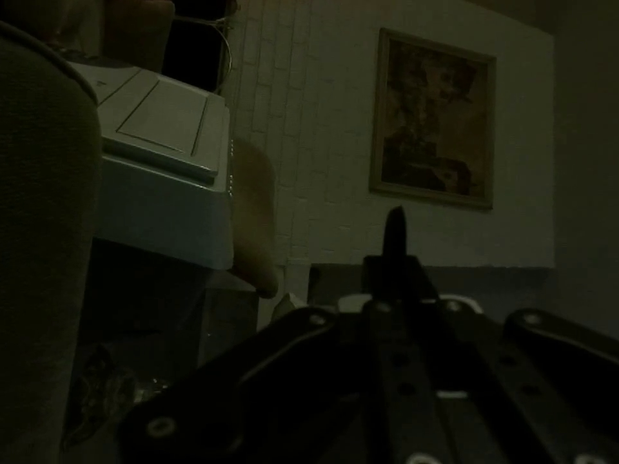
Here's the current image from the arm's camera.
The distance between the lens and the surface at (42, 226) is 12.4in.
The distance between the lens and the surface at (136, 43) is 51.9in.
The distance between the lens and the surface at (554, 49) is 101.4in.
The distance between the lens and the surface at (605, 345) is 4.4in.
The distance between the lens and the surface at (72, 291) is 13.8in.
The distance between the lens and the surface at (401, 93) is 87.8in.
